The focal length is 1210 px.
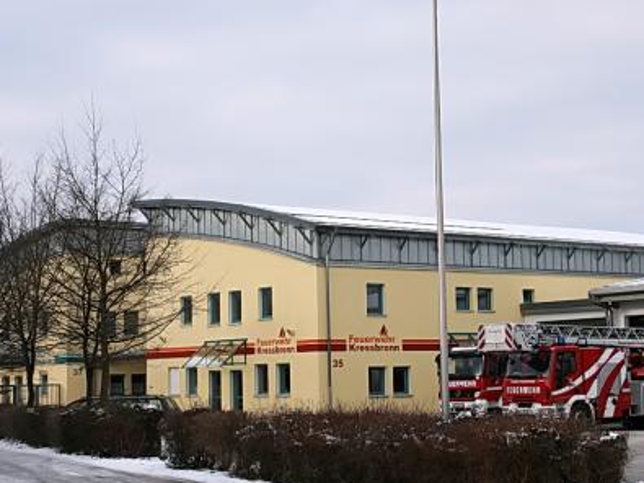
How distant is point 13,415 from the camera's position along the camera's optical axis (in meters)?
35.7

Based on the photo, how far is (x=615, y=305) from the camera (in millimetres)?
50708

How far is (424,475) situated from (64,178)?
66.7 ft

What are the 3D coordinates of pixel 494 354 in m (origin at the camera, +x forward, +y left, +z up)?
(37.32, -5.35, -3.50)

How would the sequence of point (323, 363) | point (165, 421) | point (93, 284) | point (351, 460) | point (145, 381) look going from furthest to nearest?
point (145, 381) > point (323, 363) > point (93, 284) > point (165, 421) > point (351, 460)

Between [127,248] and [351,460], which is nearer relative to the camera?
[351,460]

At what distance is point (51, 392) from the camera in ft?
216

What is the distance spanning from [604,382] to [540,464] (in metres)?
20.9

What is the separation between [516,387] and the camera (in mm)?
36458

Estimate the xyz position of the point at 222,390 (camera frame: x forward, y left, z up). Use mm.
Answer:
(54809, 4491, -6739)

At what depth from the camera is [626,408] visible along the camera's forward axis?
125ft

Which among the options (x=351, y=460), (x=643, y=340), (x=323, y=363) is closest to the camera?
(x=351, y=460)

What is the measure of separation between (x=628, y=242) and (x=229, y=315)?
72.0ft

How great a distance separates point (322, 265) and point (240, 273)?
5583 mm

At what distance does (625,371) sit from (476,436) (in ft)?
71.5

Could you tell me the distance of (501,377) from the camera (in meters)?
37.1

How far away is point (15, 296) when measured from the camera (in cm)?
4038

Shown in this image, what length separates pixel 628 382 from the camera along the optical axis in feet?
125

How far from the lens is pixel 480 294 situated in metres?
55.3

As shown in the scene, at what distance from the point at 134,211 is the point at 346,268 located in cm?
1612

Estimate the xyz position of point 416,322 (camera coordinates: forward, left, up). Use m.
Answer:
(52.42, -4.11, -3.50)

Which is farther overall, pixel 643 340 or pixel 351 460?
pixel 643 340

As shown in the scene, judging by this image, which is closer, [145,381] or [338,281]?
[338,281]
